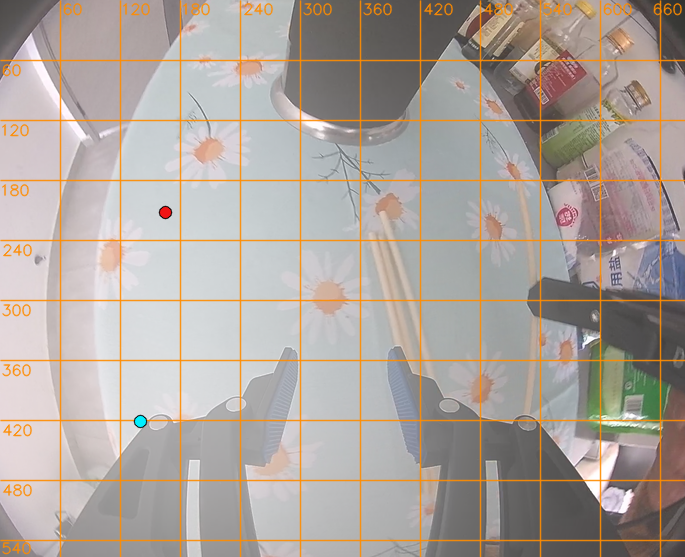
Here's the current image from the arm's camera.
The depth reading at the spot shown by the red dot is 142 millimeters.
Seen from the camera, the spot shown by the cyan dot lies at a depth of 112 millimeters.
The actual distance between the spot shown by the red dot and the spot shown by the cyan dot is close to 133 millimeters.
